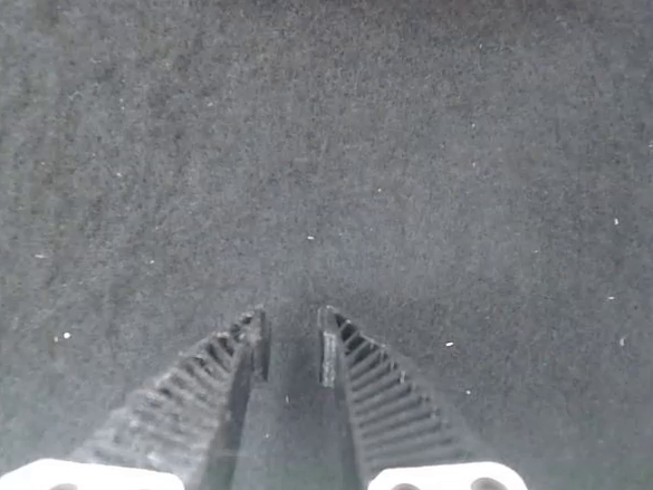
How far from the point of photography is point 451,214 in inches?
6.63

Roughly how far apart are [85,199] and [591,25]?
0.582 ft

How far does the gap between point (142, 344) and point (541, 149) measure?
0.145m

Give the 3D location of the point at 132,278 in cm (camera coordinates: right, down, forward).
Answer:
(-6.2, 1.1, 15.9)

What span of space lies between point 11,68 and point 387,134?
0.123 m

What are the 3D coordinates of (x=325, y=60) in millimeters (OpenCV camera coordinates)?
(0, -61, 168)

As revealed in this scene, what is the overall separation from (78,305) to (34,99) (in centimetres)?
6.7

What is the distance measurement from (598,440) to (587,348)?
30 millimetres

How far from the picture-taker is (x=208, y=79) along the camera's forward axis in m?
0.165

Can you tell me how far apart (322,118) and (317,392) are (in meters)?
0.089

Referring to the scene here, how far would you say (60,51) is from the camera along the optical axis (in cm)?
16.1

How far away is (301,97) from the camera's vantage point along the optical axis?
166mm

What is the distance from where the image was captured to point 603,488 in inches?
6.60

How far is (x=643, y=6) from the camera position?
0.579 ft

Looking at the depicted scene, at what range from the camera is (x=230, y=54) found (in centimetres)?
16.6

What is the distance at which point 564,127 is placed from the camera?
0.172 m

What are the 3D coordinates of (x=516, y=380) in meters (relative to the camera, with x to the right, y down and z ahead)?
(0.062, 0.044, 0.168)

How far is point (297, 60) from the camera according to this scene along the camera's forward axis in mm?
167
